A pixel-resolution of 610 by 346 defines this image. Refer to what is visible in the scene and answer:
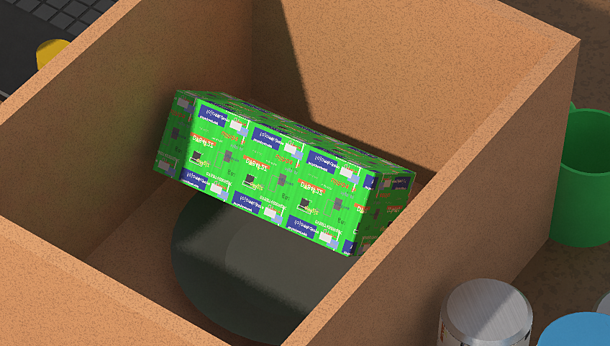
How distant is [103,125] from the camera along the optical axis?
1.694 m

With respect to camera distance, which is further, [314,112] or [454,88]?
[314,112]

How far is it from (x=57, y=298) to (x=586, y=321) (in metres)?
0.368

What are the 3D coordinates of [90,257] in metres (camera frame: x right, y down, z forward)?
(-0.170, 0.067, 1.768)

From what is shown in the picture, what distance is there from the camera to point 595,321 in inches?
61.13

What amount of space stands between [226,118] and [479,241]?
0.223m

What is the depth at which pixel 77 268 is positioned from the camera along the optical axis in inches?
57.99

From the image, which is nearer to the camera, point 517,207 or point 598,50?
point 517,207

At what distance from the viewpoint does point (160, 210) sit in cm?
180.5

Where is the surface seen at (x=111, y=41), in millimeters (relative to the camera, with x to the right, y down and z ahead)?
(-143, -97, 1646)

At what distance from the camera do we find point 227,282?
5.734 ft

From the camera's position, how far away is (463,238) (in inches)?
63.53

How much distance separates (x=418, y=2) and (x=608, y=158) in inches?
9.00

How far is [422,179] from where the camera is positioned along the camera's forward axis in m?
1.827

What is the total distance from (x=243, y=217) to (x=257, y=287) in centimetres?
7.3

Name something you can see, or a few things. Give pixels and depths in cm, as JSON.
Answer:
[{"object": "box", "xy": [282, 171], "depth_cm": 169.6}]

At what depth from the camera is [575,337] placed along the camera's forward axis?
154.2cm
